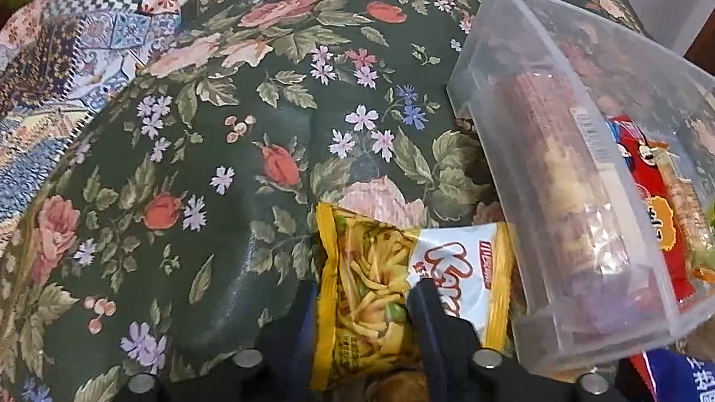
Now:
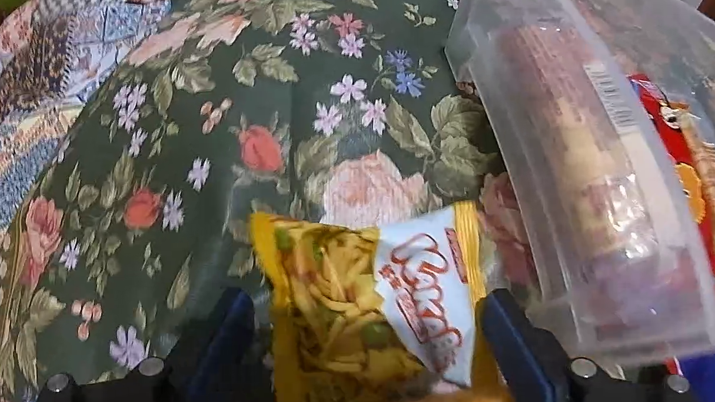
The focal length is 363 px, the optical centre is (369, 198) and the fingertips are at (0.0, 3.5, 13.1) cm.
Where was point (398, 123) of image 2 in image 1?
[404, 153]
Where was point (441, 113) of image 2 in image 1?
[441, 146]
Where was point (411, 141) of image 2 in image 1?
[414, 170]
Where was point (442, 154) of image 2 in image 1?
[440, 183]
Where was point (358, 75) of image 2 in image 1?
[370, 106]
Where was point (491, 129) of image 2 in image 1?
[485, 162]
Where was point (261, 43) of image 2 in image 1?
[284, 69]
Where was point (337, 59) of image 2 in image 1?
[353, 88]
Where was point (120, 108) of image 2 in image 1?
[144, 116]
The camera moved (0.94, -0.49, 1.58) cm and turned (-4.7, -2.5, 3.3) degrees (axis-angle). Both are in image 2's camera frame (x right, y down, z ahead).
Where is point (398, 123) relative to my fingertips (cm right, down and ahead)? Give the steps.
In image 1: (404, 153)
Lens distortion: small
Without the rotation = (404, 153) rotated by (4.7, 2.5, -3.3) degrees = (417, 120)
Shift in x = 417 - 398 = 19 px
Pixels from centre = 417 - 369 = 48 px
Depth = (focal length * move right - pixels from centre * move ahead) / shift = (363 * 0.94 - 48 * 1.58) / 19 = (341.22 - 75.84) / 19 = 265.38 / 19 = 14.0 cm
Right of the camera = (x - centre x) * depth / focal length = (398 - 369) * 14.0 / 363 = 1.1 cm
Down from the camera = (y - centre y) * depth / focal length = (123 - 198) * 14.0 / 363 = -2.9 cm
From the fingertips = (right, down, depth) - fingertips = (1.1, -2.9, 14.0) - (0.0, 3.5, 13.1) = (1.1, -6.4, 0.9) cm
Between the fingers? no
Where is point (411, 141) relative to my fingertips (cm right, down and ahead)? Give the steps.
In image 1: (414, 170)
Lens distortion: small
Without the rotation = (414, 170) rotated by (4.7, 2.5, -3.3) degrees = (428, 136)
Shift in x = 428 - 411 = 17 px
Pixels from centre = 428 - 369 = 59 px
Depth = (focal length * move right - pixels from centre * move ahead) / shift = (363 * 0.94 - 59 * 1.58) / 17 = (341.22 - 93.22) / 17 = 248 / 17 = 14.6 cm
Right of the camera = (x - centre x) * depth / focal length = (411 - 369) * 14.6 / 363 = 1.7 cm
Down from the camera = (y - centre y) * depth / focal length = (141 - 198) * 14.6 / 363 = -2.3 cm
From the fingertips = (right, down, depth) - fingertips = (1.7, -2.3, 14.6) - (0.0, 3.5, 13.1) = (1.7, -5.8, 1.5) cm
Between the fingers? no
